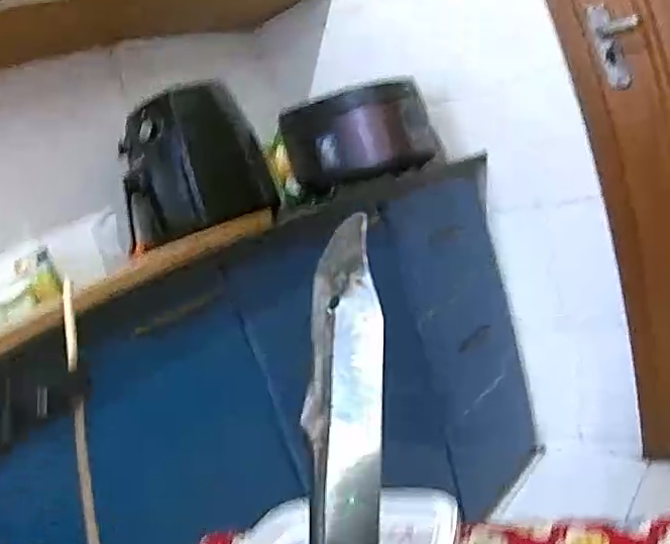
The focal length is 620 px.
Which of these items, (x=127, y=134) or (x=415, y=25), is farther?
(x=415, y=25)

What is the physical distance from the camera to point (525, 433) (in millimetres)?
1487

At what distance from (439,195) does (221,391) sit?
68.6 centimetres

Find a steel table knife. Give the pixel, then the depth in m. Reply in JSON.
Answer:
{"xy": [348, 394], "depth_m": 0.130}

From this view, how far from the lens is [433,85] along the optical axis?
144.0 centimetres

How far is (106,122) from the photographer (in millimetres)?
1319

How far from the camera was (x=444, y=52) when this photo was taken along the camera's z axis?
1393mm

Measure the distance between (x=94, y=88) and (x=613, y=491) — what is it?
1512 millimetres

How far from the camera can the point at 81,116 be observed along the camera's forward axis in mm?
1273

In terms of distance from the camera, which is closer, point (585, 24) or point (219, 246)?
point (219, 246)

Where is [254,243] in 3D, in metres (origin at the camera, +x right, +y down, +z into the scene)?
(-0.117, -0.044, 0.911)

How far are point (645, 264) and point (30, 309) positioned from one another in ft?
4.023

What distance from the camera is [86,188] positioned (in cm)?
125.9

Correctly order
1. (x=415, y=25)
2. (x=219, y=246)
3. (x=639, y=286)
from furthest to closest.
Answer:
1. (x=415, y=25)
2. (x=639, y=286)
3. (x=219, y=246)

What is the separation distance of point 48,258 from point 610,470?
1.366 m

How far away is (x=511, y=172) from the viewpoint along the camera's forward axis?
139.2 centimetres

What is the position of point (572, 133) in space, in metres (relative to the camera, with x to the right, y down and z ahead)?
(0.507, -0.328, 1.273)

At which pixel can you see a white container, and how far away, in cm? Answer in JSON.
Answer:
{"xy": [422, 525], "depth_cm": 34.1}

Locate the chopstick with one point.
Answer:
(86, 477)

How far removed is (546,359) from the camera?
1.477 metres
